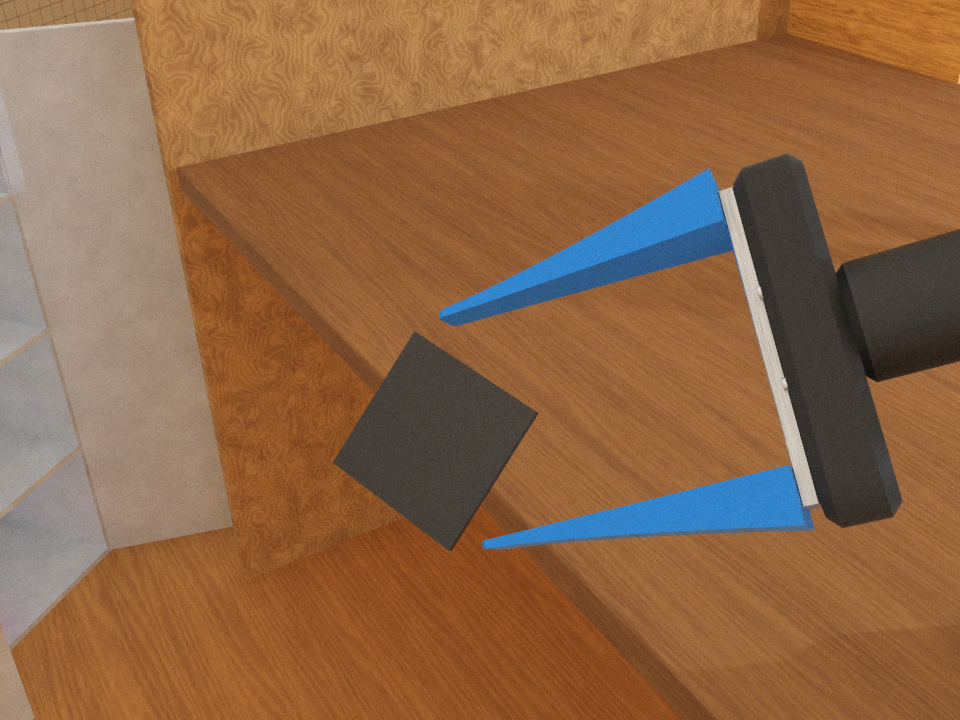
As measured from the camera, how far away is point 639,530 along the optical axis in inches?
15.03

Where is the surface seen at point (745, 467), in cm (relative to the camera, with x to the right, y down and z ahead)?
(18.6, 7.5, 76.0)

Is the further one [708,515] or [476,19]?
[476,19]

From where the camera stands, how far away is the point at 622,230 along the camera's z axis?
0.403 metres

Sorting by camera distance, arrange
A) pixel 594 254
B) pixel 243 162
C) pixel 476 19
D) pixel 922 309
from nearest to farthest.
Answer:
pixel 922 309 < pixel 594 254 < pixel 243 162 < pixel 476 19

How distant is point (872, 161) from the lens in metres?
1.234

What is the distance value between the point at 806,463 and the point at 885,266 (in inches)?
2.80

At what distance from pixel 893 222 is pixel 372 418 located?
0.815 m

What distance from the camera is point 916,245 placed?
1.199ft

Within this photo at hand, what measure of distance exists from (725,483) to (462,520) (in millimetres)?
105

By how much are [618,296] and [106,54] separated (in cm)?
74.0

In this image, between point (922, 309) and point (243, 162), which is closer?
point (922, 309)

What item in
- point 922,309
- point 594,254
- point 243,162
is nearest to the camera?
point 922,309

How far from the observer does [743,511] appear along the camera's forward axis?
36.6 centimetres

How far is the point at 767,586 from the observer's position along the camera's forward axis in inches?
25.95

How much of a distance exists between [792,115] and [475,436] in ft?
3.553

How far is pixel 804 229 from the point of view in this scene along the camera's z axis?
376mm

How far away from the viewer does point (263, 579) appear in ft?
5.311

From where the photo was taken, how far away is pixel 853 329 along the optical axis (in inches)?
14.28

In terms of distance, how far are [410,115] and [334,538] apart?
2.175ft

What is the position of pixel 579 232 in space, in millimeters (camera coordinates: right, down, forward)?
(101, -129, 1096)

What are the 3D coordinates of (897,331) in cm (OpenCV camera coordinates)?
(13.7, -0.9, 35.6)

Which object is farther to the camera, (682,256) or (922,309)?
(682,256)
